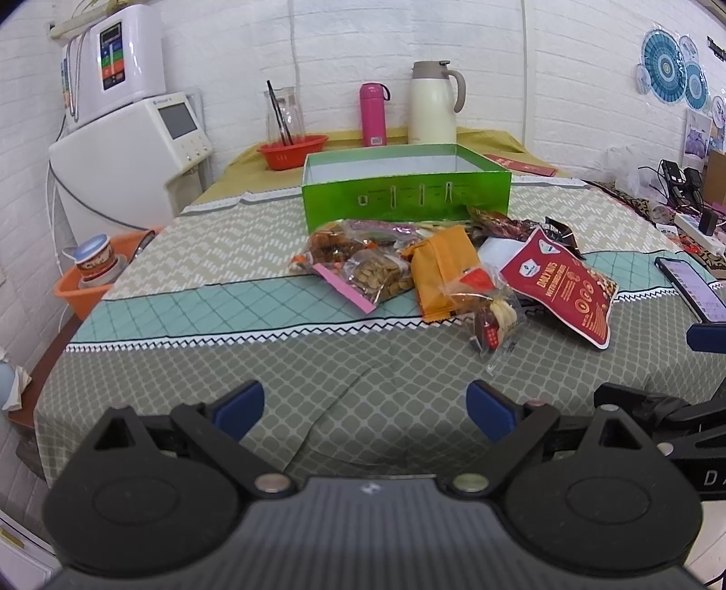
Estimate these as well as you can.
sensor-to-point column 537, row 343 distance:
24.8 centimeters
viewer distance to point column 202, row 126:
79.2 centimeters
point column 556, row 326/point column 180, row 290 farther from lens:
point column 180, row 290
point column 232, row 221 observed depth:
49.6 centimeters
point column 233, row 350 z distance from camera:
26.2 centimeters
